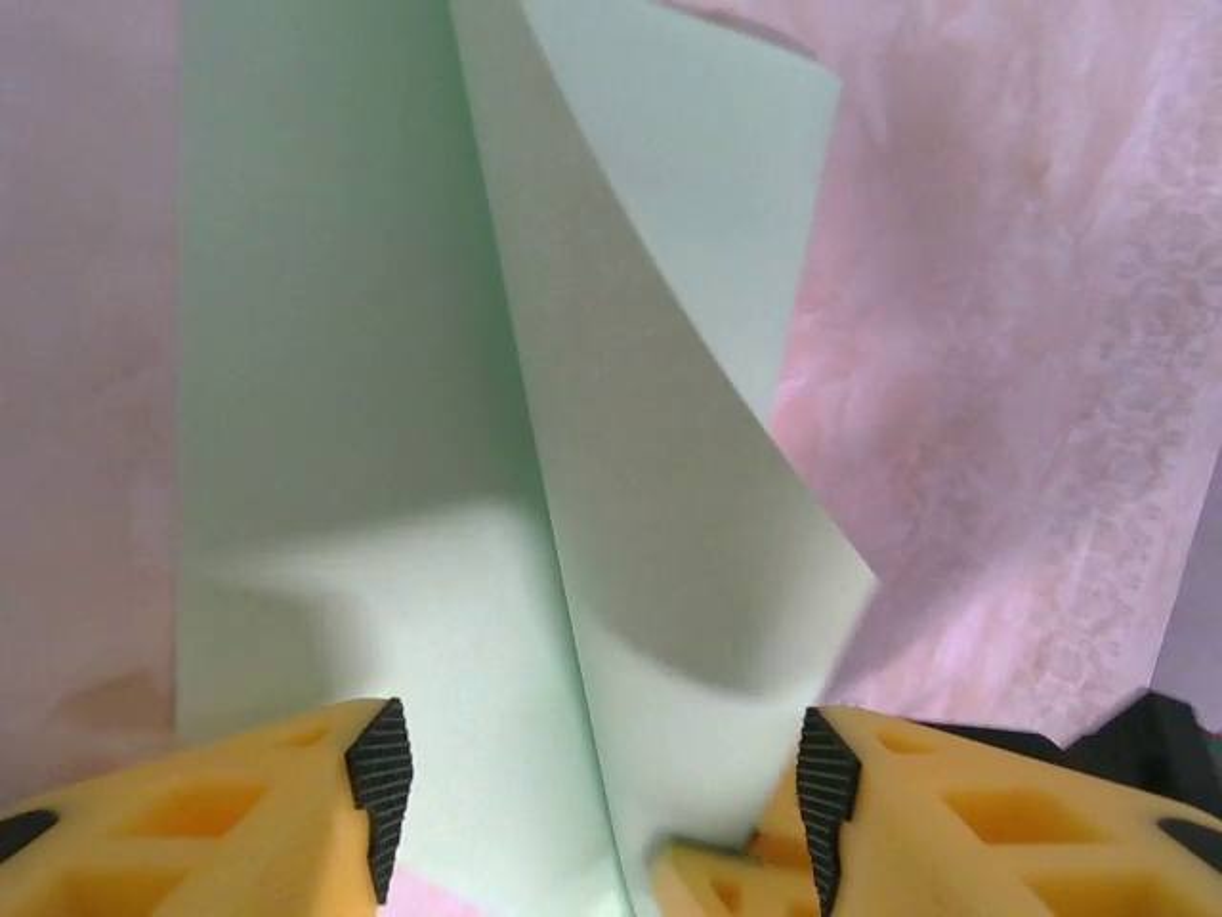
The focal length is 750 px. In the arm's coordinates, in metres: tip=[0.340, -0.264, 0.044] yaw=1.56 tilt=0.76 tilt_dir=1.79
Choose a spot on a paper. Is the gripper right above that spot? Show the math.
Paper: pixel (715, 591)
Going straight down, the gripper lands at: (476, 650)
Gap right in the image ≈ 0.016 m
Gap up in the image ≈ 0.015 m
Image right, in the arm's axes = (cos(yaw), sin(yaw)) = (cos(1.56), sin(1.56)) = (0.011, 1.000)
Image up, in the arm's axes = (-sin(yaw), cos(yaw)) = (-1.000, 0.011)
Move = gap right × image right + gap up × image up = 0.016 × (0.011, 1.000) + 0.015 × (-1.000, 0.011) = (-0.015, 0.016) m
Target = tip + move = (0.340, -0.264) + (-0.015, 0.016) = (0.325, -0.248) m
Distance to move = √((-0.015)² + 0.016²) = 0.022 m
Lined up (within 0.02 m)? 0.022 ≥ 0.02, so no
